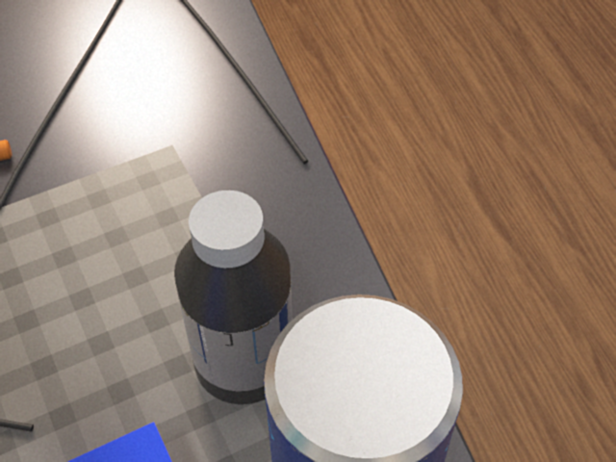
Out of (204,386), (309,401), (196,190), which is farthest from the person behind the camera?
(196,190)

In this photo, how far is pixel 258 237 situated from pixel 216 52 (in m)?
0.262

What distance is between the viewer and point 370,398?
1.103ft

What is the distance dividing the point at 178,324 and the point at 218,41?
0.211 m

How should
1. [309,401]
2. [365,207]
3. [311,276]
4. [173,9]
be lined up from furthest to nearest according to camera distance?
[365,207] > [173,9] > [311,276] > [309,401]

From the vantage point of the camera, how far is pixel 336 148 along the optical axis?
1412 mm

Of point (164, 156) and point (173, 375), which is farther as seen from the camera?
point (164, 156)

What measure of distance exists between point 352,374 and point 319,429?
0.025 meters

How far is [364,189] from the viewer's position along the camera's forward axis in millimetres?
1365

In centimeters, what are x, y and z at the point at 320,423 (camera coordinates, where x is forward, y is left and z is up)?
(33.1, -0.4, -6.9)

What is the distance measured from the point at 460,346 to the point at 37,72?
0.763m

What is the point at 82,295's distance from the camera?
493 mm

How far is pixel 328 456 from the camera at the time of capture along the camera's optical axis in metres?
0.325

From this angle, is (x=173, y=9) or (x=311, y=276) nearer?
(x=311, y=276)

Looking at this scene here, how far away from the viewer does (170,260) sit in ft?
1.660

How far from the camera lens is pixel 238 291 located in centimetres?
38.3

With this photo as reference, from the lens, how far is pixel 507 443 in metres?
1.129

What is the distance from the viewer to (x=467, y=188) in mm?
1364

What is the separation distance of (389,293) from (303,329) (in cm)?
14.7

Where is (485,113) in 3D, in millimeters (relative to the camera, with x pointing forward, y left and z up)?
(1453, -279, 185)

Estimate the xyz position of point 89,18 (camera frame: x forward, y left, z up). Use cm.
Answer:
(62.3, 14.8, 14.3)

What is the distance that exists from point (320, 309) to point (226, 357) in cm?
7.6
